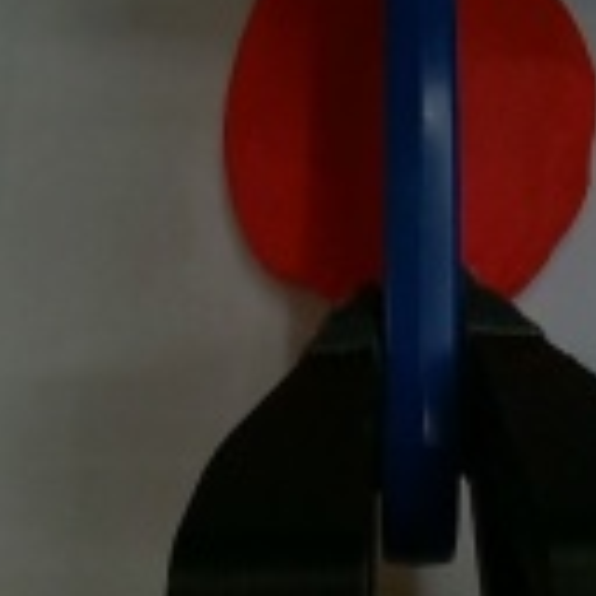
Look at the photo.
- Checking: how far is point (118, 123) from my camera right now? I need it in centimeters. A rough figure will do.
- Point (118, 123) sits about 21 cm away.
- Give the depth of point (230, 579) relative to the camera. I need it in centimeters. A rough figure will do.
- Close to 7 cm.
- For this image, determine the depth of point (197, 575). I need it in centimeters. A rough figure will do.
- I'd say 7 cm.
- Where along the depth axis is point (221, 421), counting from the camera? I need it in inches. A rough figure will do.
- The depth is 8 in.
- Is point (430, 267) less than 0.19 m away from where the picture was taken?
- yes
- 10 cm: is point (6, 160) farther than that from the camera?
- yes
